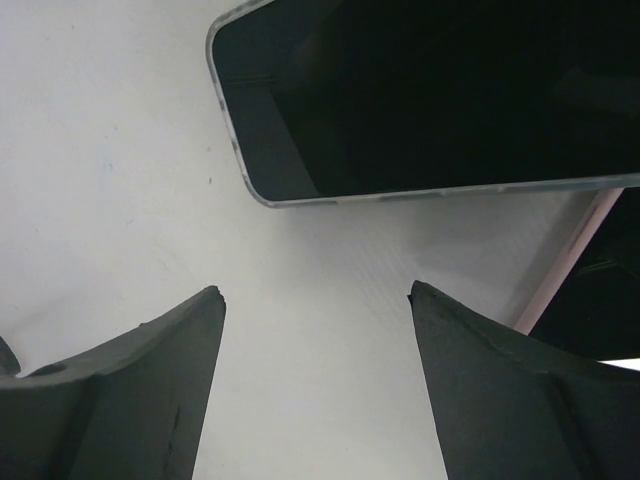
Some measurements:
Along the gripper's pointing direction, the phone at (x=430, y=89) lies ahead of the fingertips by 2.8 cm.
I need to move sideways to line up with the phone at (x=430, y=89), and the move is 3.4 cm to the right.
